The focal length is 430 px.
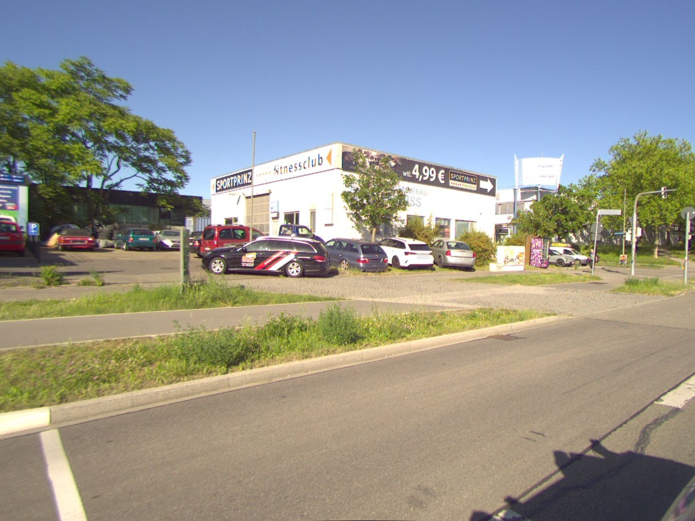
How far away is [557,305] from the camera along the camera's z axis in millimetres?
11786

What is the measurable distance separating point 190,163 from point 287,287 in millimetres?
34145

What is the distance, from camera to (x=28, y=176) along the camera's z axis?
102 ft

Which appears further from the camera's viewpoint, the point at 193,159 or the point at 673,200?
the point at 673,200

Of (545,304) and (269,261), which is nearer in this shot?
(545,304)

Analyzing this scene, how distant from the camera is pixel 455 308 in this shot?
1055 centimetres

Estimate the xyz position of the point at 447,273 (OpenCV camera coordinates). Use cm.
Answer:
(446, 58, 1906)

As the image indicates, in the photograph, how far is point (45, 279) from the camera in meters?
11.4

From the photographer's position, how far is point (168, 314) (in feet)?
26.9

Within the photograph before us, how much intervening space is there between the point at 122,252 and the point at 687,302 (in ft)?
85.5

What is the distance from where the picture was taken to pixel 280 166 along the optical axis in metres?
27.8

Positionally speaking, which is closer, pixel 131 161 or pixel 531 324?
pixel 531 324

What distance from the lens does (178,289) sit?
9.64m

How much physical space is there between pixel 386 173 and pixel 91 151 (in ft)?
83.9

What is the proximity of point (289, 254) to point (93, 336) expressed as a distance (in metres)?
9.55

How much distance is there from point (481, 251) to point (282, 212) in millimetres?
12502

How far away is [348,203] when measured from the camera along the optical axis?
926 inches

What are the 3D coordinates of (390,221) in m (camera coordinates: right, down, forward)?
(2.64, -2.28, 25.90)

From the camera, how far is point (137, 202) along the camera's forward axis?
1741 inches

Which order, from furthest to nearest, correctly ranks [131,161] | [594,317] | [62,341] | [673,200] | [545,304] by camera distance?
[673,200] → [131,161] → [545,304] → [594,317] → [62,341]

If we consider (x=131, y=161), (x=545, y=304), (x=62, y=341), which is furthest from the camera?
(x=131, y=161)

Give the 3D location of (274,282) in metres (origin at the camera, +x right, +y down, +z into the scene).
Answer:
(-2.23, 0.67, 13.53)

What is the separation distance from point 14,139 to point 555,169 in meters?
62.9
